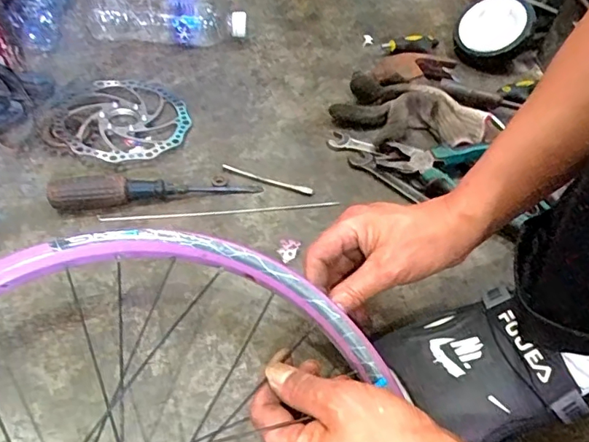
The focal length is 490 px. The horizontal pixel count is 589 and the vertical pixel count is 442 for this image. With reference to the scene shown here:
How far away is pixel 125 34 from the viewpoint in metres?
0.697

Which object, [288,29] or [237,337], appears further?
[288,29]

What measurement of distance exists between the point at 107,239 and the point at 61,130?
0.754ft

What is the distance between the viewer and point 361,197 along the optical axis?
1.802ft

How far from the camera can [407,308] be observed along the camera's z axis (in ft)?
1.541

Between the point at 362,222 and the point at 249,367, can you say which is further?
the point at 249,367

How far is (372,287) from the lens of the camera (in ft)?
1.219

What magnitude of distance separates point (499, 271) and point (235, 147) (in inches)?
12.61

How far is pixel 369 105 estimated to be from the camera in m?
0.621

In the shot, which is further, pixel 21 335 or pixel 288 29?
pixel 288 29

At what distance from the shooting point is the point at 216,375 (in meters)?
0.411

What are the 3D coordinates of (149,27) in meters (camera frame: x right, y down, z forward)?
(-0.201, -0.269, 0.685)

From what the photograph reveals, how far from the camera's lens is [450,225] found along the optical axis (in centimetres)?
36.7

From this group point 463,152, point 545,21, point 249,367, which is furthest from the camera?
point 545,21

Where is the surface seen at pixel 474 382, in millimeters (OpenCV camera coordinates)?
(126, 112, 344)

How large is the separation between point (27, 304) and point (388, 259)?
32.1 cm

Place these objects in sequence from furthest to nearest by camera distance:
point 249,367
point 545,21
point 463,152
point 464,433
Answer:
point 545,21 > point 463,152 > point 249,367 > point 464,433

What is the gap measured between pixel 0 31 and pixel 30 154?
0.537 ft

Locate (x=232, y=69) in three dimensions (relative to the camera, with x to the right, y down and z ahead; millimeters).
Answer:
(-84, -207, 674)

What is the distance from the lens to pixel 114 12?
0.673m

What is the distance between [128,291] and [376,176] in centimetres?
29.4

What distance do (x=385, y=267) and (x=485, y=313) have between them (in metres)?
0.084

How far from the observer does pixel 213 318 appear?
0.445 metres
